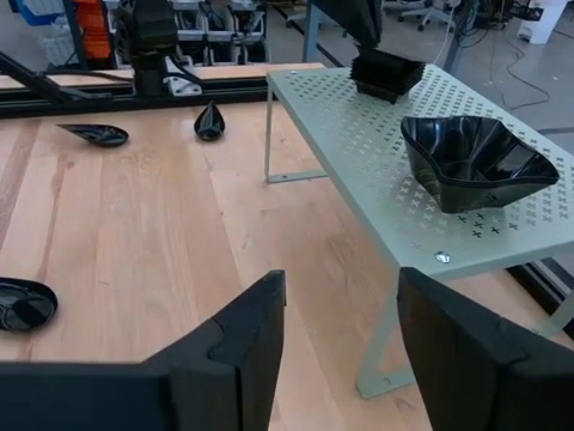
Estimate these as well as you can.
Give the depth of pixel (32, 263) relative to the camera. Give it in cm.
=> 41 centimeters
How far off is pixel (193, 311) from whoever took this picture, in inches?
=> 15 inches
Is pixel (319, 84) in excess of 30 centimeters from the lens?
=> yes
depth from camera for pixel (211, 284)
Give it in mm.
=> 402 millimeters
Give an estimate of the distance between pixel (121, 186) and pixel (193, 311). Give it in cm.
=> 23 centimeters
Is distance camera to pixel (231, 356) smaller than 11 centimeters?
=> yes
